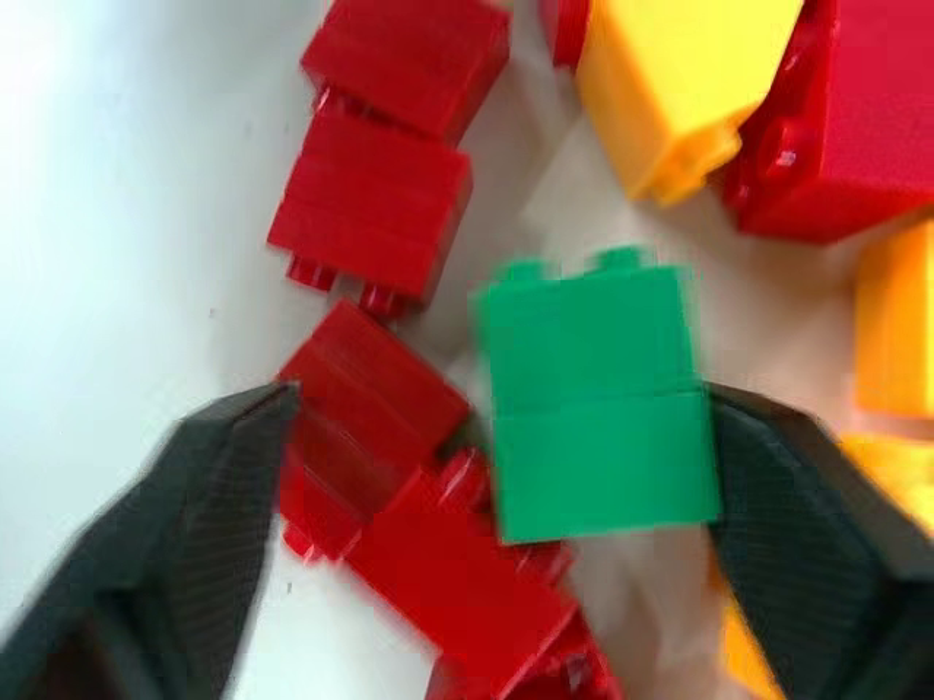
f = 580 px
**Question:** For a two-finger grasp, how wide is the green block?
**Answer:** The green block is roughly 3.1cm across.

